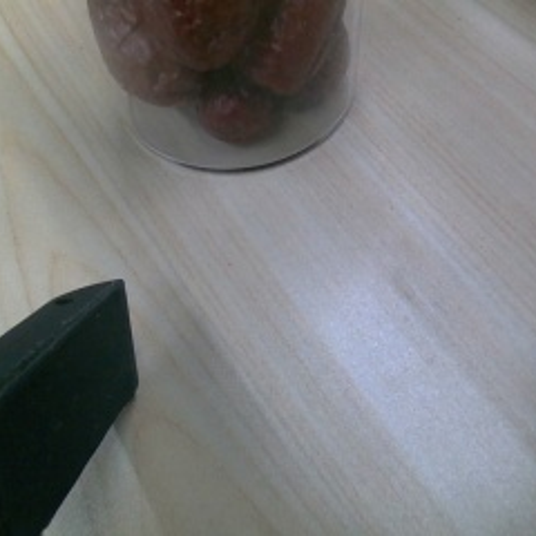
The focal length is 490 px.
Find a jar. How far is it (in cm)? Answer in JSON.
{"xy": [233, 70], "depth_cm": 9.9}
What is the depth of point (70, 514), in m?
0.086
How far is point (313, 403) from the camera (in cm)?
9.5
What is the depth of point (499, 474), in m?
0.089
